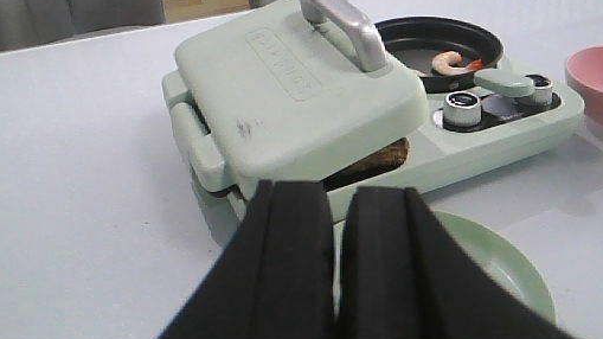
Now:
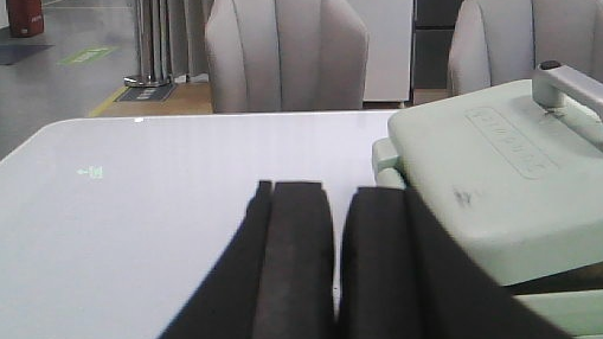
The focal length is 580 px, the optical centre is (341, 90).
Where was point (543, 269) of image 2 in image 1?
[313, 177]
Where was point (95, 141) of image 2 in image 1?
out of view
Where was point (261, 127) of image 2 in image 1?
[46, 62]
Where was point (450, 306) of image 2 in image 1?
on the gripper
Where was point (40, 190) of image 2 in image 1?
out of view
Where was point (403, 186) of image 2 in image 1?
[195, 120]
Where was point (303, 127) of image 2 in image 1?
[95, 55]
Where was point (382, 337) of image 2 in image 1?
on the gripper
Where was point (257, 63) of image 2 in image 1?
out of view
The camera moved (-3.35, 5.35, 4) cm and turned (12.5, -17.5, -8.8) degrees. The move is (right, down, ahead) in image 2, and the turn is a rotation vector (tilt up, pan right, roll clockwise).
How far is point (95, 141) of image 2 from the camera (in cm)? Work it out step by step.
Match in image 1: out of view, so can't triangulate
Depth by eye ≈ 80.3 cm
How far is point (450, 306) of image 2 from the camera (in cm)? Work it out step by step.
Match in image 1: it moves with the camera, so can't triangulate
Depth by eye ≈ 7.5 cm
